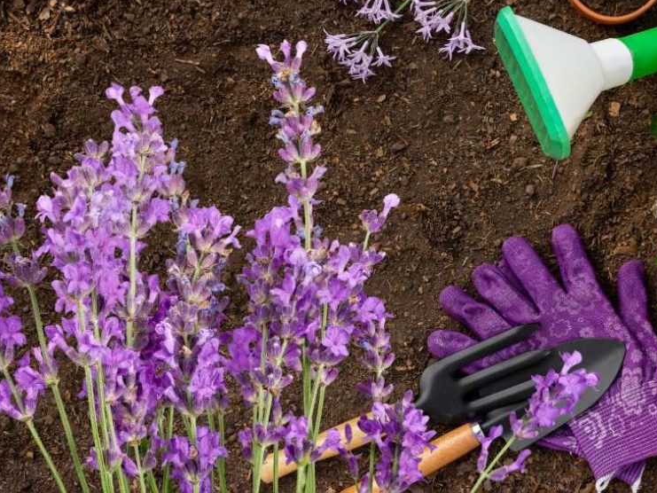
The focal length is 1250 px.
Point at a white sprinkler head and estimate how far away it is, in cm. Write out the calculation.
Position in the image: (557, 74)
Edge pixels: (501, 11), (588, 111)
Apparent size = √((588 - 501)² + (111 - 11)²) = 133 px
Physical size ≈ 9.6 cm
Depth = focal length · physical size / apparent size = 1250 · 9.6 / 133 = 90.2 cm
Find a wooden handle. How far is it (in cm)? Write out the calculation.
Position in the image: (441, 452)
Edge pixels: (340, 492), (475, 436)
Apparent size = √((475 - 340)² + (492 - 436)²) = 146 px
Physical size ≈ 12.6 cm
Depth = focal length · physical size / apparent size = 1250 · 12.6 / 146 = 107.9 cm
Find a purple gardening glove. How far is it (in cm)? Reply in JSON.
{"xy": [566, 319], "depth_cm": 112.0}
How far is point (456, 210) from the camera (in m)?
1.12
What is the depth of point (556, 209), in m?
1.12
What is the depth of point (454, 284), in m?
1.13
